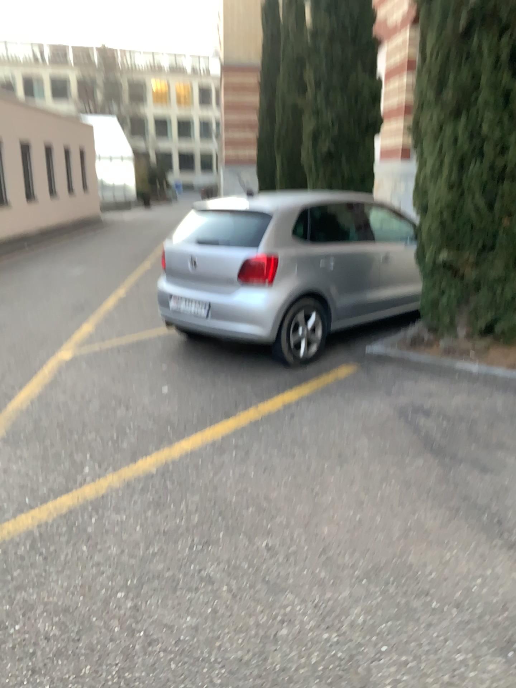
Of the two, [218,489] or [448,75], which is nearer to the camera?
[218,489]

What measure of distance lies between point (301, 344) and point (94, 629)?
2.99 metres

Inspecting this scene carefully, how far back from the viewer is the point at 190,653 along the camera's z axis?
6.19ft

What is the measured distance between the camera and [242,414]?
146 inches

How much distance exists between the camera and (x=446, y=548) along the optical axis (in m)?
2.47

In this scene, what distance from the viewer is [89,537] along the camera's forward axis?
8.46 ft

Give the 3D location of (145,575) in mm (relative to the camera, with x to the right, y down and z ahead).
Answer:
(-454, 971, 2336)

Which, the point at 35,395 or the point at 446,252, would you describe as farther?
the point at 446,252

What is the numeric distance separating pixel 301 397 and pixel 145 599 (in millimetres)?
1982

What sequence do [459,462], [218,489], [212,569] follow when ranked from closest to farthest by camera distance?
[212,569]
[218,489]
[459,462]

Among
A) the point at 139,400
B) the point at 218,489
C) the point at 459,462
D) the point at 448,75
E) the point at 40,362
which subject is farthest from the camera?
the point at 40,362

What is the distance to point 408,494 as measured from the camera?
2881 millimetres

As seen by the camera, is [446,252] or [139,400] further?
[446,252]

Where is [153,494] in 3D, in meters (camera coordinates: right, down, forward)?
(-0.53, 0.81, 2.93)

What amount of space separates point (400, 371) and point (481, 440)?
114cm

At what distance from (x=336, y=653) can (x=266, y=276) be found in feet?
10.3

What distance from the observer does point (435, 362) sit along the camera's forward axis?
4.42 meters

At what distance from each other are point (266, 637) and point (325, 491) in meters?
1.01

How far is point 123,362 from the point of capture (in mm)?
4656

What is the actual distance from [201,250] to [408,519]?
292cm

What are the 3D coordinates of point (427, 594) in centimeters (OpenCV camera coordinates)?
(66, 99, 221)

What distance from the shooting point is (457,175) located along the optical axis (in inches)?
177

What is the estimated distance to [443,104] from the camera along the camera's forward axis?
444cm
